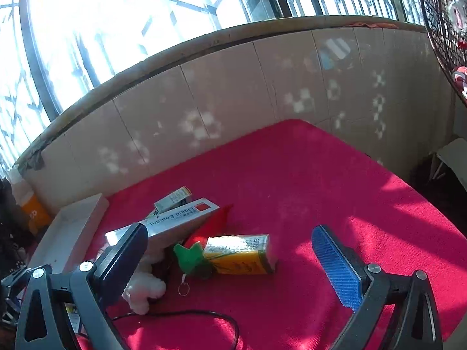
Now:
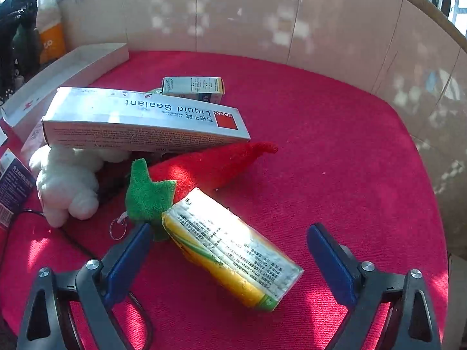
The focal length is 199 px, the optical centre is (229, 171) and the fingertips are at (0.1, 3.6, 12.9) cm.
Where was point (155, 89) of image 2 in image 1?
[149, 214]
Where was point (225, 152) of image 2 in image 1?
[211, 220]
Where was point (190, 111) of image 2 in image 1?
[183, 212]
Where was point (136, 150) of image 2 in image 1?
[167, 246]
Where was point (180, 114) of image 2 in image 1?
[180, 216]
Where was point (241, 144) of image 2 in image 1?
[217, 212]
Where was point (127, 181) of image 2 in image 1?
[175, 259]
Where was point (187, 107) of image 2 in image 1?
[180, 211]
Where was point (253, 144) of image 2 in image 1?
[222, 208]
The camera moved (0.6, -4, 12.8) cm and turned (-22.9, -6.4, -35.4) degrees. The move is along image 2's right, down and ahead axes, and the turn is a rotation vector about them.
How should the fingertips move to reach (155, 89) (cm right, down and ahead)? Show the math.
In image 1: (149, 214)
Lens distortion: noticeable, but triangulation still works here
Without the rotation = (149, 214) rotated by (22.9, 6.4, 35.4) degrees = (184, 90)
Shift in x = 184 − 155 = 29 px
Pixels from centre = 184 − 229 = -45 px
Depth = (focal length × move right − pixels from centre × move ahead) / shift = (199 × 0.6 − (-45) × 12.8) / 29 = (119.4 − (-576)) / 29 = 695.4 / 29 = 24.0 cm
Right of the camera ≈ -10.1 cm
Down from the camera ≈ -11.1 cm
Offset = (right, down, depth) − fingertips = (-10.1, -11.1, 24.0) − (0.1, 3.6, 12.9) = (-10.2, -14.7, 11.1) cm
Would the fingertips close on that exact spot? no
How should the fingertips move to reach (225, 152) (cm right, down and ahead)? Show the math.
In image 1: (211, 220)
Lens distortion: small
Without the rotation = (211, 220) rotated by (22.9, 6.4, 35.4) degrees = (232, 132)
Shift in y = 132 − 152 = -20 px
Pixels from centre = 132 − 171 = -39 px
Depth = (focal length × move down − pixels from centre × move ahead) / shift = (199 × (-4) − (-39) × 12.8) / (-20) = (-796 − (-499.2)) / (-20) = -296.8 / (-20) = 14.8 cm
Right of the camera = (x − centre x) × depth / focal length = (225 − 229) × 14.8 / 199 = -0.3 cm
Down from the camera = (y − centre y) × depth / focal length = (152 − 171) × 14.8 / 199 = -1.4 cm
Offset = (right, down, depth) − fingertips = (-0.3, -1.4, 14.8) − (0.1, 3.6, 12.9) = (-0.4, -5.0, 1.9) cm
Would the fingertips close on that exact spot? no
